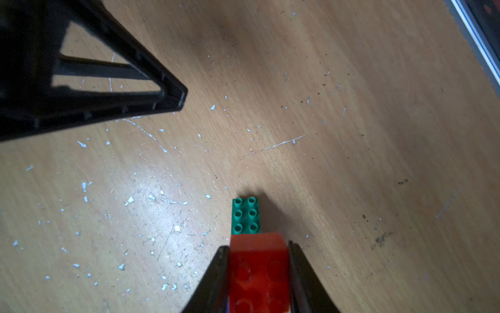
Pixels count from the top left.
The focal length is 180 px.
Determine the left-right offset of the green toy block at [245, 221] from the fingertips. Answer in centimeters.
0.8 cm to the left

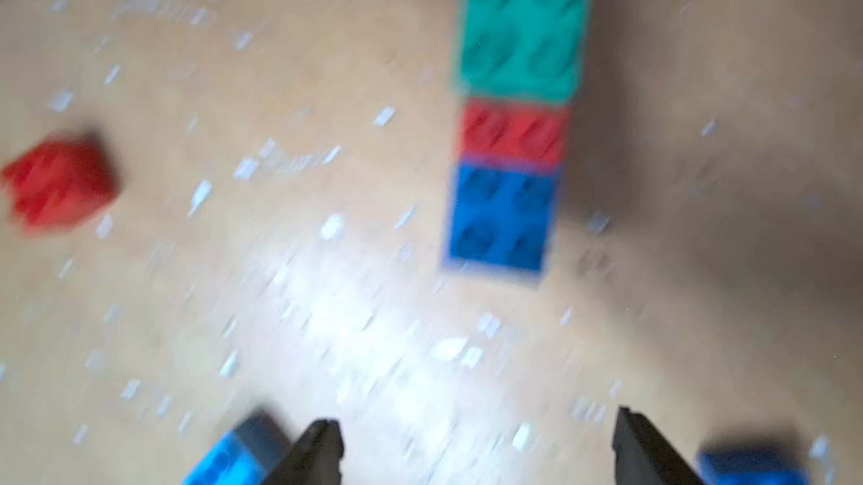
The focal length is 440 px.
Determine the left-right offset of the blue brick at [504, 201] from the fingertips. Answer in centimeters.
1.1 cm to the right

